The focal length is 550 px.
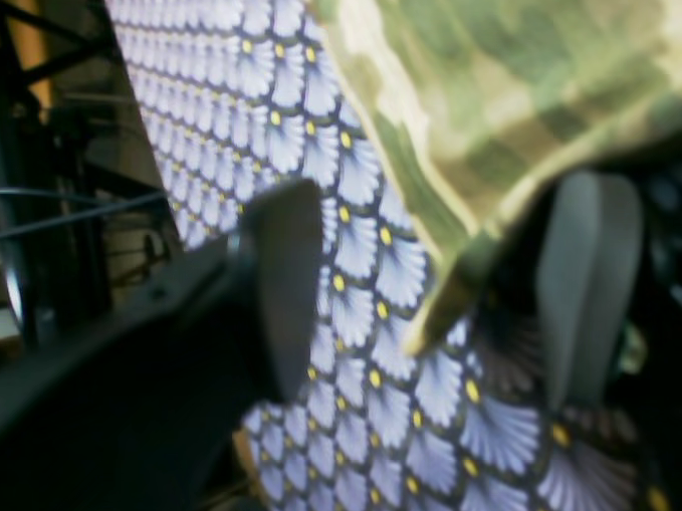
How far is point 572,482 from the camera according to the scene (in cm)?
12.3

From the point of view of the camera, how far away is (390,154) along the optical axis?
0.16 m

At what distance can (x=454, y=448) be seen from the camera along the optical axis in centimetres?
16.2

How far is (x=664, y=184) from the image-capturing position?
0.303 ft

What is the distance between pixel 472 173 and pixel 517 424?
6.6 cm

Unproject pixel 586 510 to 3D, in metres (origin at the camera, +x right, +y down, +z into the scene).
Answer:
(0.057, 0.060, 0.120)

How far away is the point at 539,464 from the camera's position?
132 millimetres

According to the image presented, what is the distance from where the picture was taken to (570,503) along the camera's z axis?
4.88 inches

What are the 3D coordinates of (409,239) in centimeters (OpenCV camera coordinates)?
(2.2, -0.5, 17.0)

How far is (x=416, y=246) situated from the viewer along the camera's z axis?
167mm

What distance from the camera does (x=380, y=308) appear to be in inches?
7.47

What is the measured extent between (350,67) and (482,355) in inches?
3.95

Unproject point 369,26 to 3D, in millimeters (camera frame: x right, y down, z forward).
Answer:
(9, -70, 167)

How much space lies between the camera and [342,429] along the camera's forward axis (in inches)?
9.01
